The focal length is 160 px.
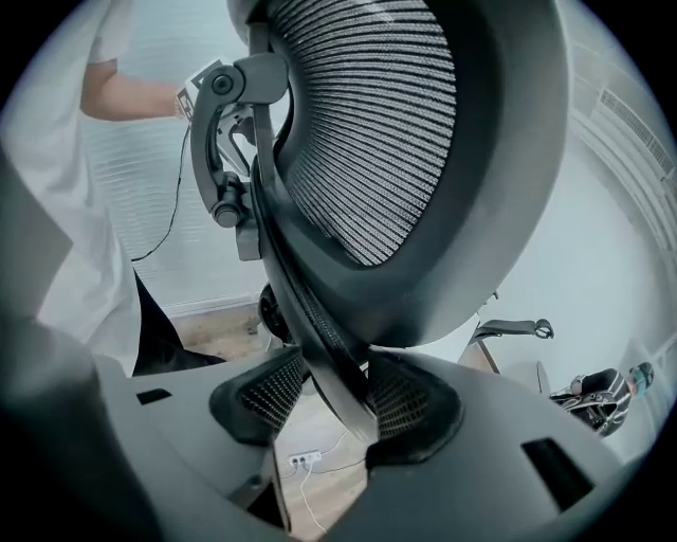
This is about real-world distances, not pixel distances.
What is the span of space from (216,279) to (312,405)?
0.994 m

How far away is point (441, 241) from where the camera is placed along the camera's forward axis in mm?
72

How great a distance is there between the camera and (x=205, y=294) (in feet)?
2.851

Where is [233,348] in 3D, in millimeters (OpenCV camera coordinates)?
(-688, 525, 864)

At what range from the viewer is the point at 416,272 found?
83 mm

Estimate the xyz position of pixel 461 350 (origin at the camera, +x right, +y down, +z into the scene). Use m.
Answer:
(0.487, 0.329, 0.500)

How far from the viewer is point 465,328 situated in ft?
1.972

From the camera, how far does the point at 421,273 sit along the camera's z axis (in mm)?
82

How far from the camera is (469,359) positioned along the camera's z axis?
1548mm

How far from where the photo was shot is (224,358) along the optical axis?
807 millimetres

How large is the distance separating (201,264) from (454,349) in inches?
52.41

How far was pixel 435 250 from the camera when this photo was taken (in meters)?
0.074

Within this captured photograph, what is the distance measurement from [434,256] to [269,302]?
400mm

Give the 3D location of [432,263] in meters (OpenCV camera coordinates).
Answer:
(0.050, -0.003, 0.078)

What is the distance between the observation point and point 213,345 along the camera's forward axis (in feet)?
2.649
